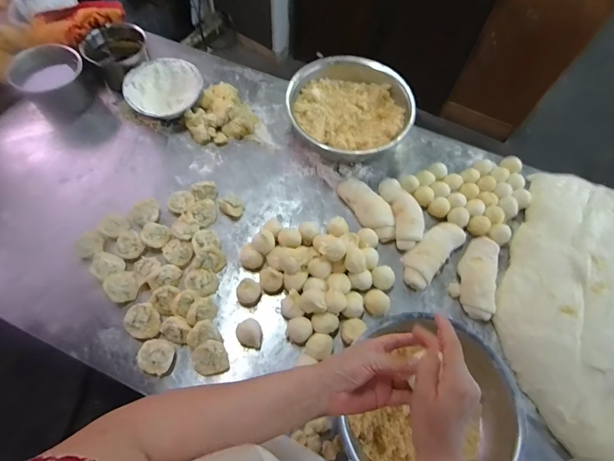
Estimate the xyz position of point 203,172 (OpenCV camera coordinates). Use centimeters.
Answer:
(-24.5, -13.8, 80.9)

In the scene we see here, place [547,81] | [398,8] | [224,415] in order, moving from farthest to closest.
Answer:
[398,8], [547,81], [224,415]

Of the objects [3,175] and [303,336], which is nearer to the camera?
[303,336]

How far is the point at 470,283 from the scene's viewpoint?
26.19 inches

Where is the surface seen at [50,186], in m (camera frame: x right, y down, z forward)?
(-0.560, -0.096, 0.749)

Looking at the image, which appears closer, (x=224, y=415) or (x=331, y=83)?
(x=224, y=415)

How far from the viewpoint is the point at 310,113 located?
0.812 m

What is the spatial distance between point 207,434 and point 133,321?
0.337 m

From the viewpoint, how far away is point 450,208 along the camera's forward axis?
0.747 meters

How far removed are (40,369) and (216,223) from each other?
121.4 cm

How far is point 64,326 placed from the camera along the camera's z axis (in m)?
0.636

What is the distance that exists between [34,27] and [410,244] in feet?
3.474

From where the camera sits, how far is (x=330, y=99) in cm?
83.3

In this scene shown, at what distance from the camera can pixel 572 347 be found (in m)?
0.585

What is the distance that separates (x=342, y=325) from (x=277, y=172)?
1.299 ft

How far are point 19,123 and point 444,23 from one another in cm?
182.5

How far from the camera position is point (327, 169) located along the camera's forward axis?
824 mm

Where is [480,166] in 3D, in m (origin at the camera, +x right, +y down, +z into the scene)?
(0.413, -0.152, 0.815)

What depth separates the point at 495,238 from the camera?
28.73 inches

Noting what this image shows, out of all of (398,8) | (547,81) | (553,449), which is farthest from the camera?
(398,8)

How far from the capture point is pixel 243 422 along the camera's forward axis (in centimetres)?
36.5

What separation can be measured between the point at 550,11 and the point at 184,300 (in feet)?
5.965

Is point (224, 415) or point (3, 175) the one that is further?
point (3, 175)
